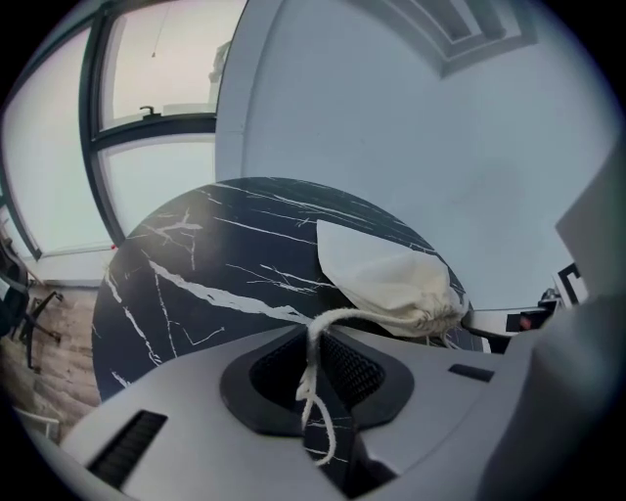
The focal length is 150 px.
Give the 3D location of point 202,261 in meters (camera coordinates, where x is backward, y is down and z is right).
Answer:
(-0.177, 0.014, -0.149)

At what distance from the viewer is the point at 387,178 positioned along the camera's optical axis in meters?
0.818

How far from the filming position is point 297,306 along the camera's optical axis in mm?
170

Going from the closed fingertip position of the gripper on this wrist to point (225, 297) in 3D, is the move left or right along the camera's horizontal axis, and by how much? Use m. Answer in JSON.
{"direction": "left", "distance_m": 0.106}

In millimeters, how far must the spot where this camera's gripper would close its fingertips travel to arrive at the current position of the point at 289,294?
78

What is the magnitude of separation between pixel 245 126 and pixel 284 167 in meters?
0.239

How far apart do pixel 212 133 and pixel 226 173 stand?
391 mm

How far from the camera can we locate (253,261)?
202 mm

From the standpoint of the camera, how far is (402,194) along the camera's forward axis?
82.8cm

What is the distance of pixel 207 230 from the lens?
22.3 centimetres

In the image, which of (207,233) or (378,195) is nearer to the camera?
(207,233)

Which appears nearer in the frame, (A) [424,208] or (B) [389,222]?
(B) [389,222]

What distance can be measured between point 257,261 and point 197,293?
0.089m

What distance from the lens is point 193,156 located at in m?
0.623

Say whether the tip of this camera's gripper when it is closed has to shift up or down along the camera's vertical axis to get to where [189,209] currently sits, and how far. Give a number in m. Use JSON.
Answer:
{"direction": "up", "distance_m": 0.141}

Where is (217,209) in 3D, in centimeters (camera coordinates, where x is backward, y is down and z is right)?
(-27.6, -8.8, -19.8)

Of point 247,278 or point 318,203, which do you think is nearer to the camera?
point 247,278

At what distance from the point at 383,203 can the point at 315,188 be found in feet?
2.167

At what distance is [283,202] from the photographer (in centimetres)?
37.3

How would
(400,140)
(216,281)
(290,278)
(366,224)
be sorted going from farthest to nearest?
(400,140) → (366,224) → (290,278) → (216,281)

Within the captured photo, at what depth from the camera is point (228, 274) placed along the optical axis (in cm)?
17.5

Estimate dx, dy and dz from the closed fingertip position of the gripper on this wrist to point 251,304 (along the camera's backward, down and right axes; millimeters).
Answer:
(-46, 7, -75)

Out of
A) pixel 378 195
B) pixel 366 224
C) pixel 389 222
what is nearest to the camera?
pixel 366 224

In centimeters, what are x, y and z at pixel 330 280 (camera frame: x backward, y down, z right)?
(-21.0, 4.2, 2.7)

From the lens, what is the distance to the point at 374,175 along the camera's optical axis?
30.62 inches

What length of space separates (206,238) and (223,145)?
46.7 cm

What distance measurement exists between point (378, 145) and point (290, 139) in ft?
1.527
